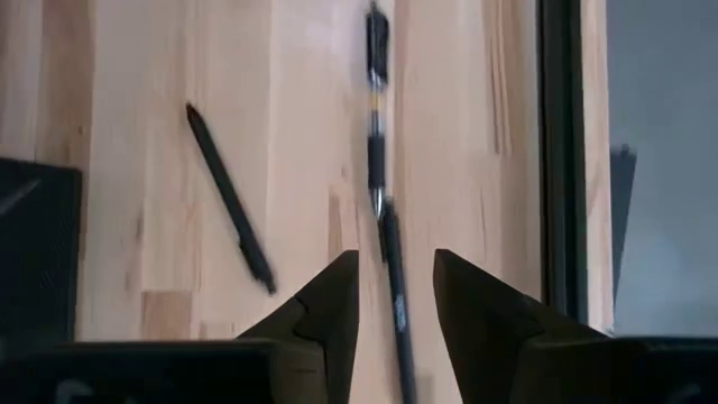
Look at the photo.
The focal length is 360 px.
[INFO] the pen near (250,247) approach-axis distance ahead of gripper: 12.3 centimeters
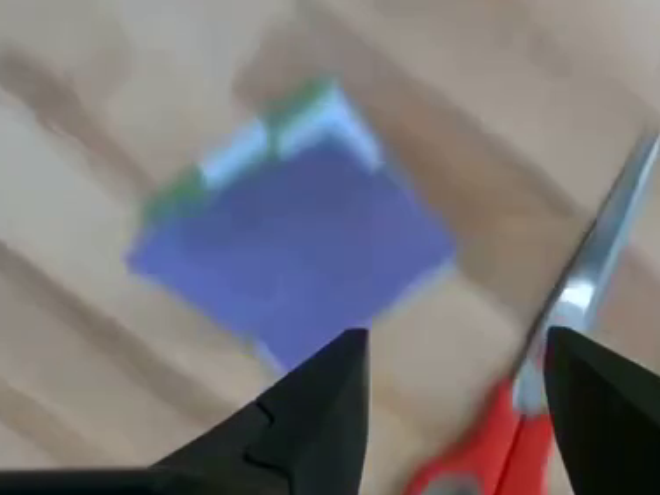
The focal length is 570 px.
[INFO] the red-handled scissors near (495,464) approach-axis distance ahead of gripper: 7.4 centimeters
